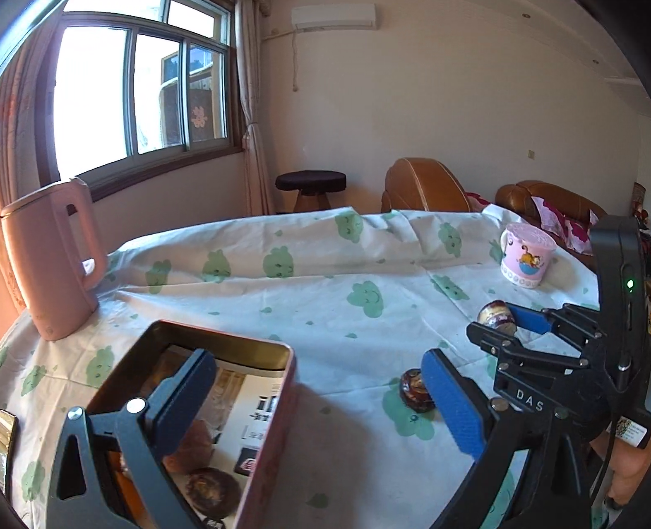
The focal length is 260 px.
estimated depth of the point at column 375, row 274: 35.5 centimeters
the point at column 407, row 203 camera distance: 141.9 centimeters
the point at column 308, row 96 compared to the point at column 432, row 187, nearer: The point at column 432, row 187
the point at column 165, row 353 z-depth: 21.2 centimeters
